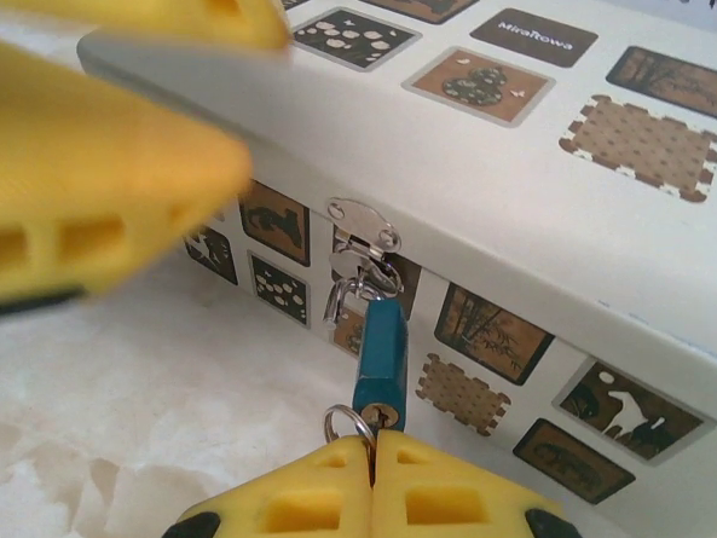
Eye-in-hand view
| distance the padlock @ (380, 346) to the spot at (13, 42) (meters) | 0.37 |
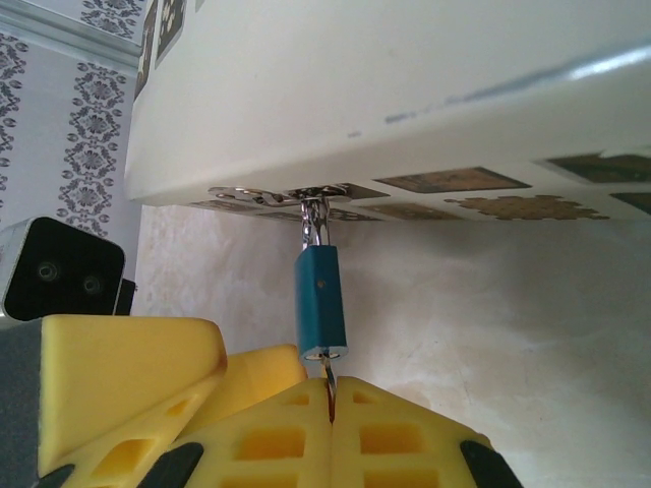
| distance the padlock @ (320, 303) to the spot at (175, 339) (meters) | 0.04 |
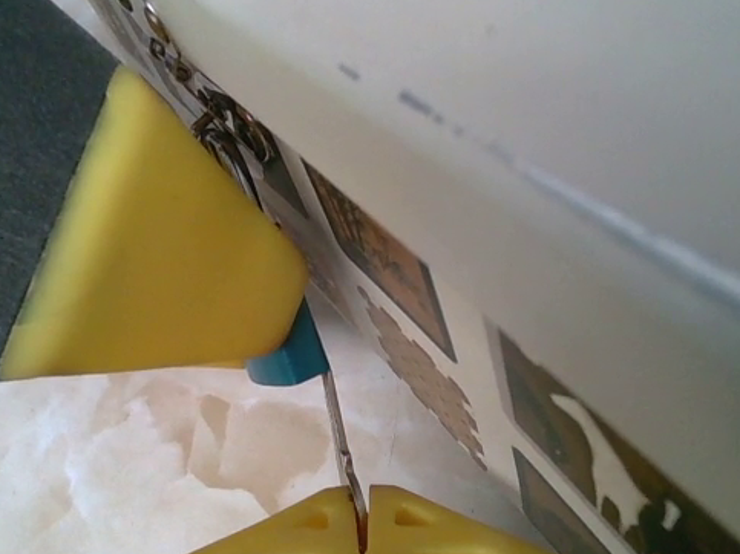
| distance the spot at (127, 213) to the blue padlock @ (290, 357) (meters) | 0.04 |
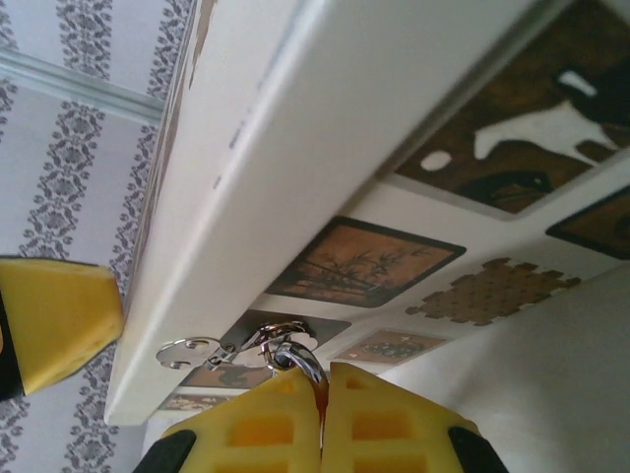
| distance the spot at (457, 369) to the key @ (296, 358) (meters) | 0.05 |
